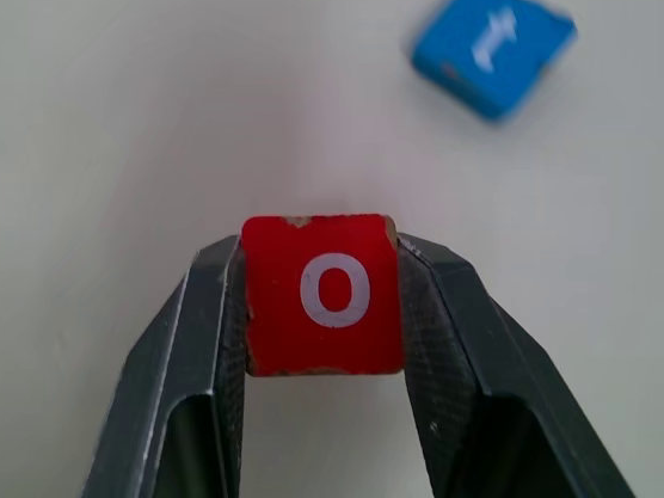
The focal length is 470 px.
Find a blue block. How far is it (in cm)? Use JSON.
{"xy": [490, 44], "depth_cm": 12.5}
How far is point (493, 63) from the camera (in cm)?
12.5
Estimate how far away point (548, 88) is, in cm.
13.0
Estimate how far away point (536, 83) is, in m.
0.131
